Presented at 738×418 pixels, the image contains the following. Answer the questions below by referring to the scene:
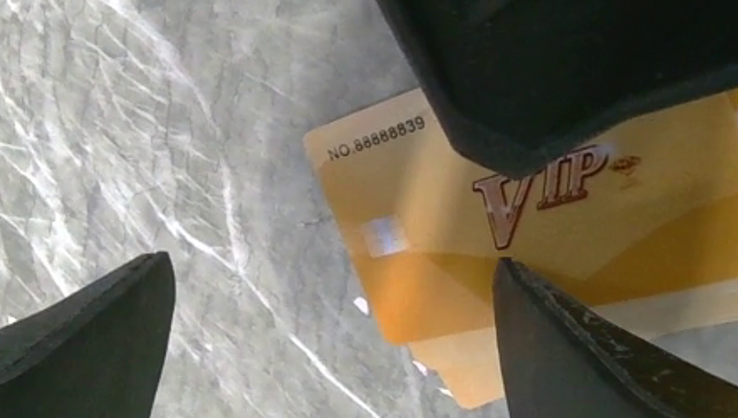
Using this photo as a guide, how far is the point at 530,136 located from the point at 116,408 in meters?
0.077

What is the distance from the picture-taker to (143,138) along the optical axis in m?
0.194

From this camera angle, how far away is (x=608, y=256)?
143 mm

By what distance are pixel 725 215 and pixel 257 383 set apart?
12.8 cm

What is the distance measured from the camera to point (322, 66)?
0.164 meters

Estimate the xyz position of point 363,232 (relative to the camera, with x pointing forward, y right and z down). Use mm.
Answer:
(166, -1, 5)

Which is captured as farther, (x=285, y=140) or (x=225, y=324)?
(x=225, y=324)

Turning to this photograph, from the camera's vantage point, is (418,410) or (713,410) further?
(418,410)

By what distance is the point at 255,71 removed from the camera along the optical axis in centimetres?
17.2

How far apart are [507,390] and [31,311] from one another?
0.171 m

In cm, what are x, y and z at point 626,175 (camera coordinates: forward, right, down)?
(13.7, 4.9, -0.6)

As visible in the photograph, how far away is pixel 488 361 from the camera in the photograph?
6.46 inches

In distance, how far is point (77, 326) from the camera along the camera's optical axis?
101 millimetres

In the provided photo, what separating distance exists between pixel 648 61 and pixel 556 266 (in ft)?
0.245

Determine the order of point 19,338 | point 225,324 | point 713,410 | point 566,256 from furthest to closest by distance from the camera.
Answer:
1. point 225,324
2. point 566,256
3. point 19,338
4. point 713,410

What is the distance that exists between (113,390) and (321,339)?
3.13 inches

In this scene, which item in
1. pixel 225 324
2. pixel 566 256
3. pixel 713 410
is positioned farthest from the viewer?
pixel 225 324

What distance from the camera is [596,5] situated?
0.077 m

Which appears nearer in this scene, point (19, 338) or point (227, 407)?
point (19, 338)

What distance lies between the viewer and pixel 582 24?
0.080 metres

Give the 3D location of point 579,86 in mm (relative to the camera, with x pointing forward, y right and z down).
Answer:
(88, 26, -15)

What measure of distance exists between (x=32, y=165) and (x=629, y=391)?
191mm

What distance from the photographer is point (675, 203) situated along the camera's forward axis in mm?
135
